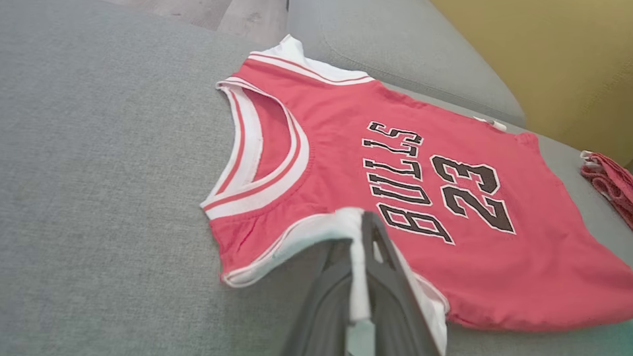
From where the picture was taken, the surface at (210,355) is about 170 millimetres away.
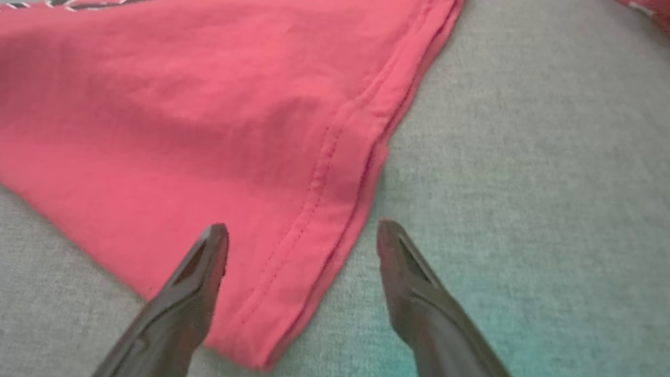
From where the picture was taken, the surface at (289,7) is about 180 millimetres away.
